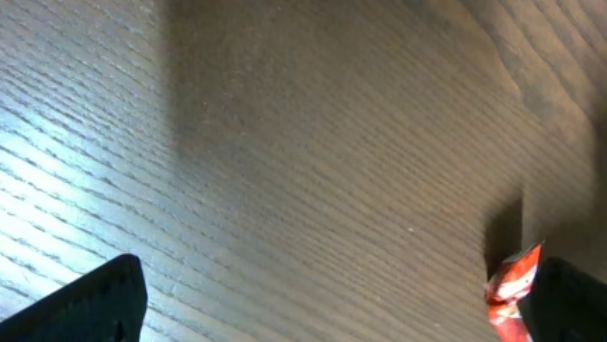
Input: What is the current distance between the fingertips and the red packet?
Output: roughly 17.1 centimetres
